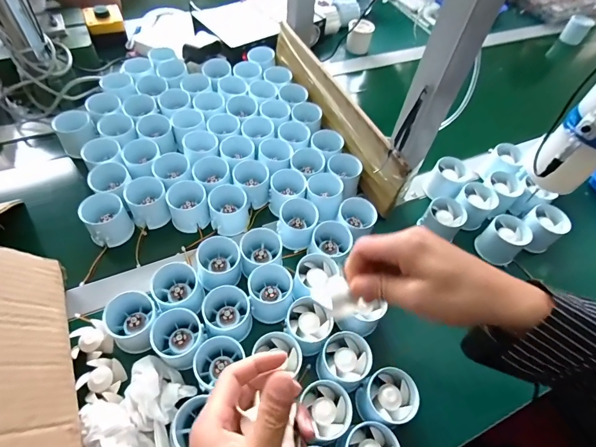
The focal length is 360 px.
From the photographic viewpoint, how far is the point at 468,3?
324mm

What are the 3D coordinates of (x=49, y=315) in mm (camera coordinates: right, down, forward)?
(-247, 91, 357)

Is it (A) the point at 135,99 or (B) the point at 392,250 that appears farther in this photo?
(A) the point at 135,99

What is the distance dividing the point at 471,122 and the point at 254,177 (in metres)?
0.903

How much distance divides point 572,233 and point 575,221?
0.021m

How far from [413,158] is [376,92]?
0.897m

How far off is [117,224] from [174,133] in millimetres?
176

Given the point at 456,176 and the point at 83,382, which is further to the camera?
the point at 456,176

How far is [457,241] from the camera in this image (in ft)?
1.789

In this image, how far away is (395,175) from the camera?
1.578 feet

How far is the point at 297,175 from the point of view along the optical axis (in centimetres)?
52.5

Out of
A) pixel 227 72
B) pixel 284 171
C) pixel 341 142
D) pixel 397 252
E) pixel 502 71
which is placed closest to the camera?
pixel 397 252

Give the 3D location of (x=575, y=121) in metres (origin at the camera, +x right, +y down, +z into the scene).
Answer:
(0.265, -0.097, 0.342)

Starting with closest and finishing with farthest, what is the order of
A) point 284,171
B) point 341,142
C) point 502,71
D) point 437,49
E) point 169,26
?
point 437,49, point 284,171, point 341,142, point 169,26, point 502,71

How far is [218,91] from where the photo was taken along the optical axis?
62.8cm

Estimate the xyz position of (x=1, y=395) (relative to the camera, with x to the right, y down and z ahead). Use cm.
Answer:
(-22.8, 13.2, 27.7)

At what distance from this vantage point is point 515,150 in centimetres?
59.3

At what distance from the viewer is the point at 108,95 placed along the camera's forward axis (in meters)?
0.583

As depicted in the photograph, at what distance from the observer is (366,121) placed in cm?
50.9

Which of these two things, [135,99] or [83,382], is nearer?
[83,382]

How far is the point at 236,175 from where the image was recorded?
1.751ft

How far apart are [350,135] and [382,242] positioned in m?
0.291

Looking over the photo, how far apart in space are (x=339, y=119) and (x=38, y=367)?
0.487 m
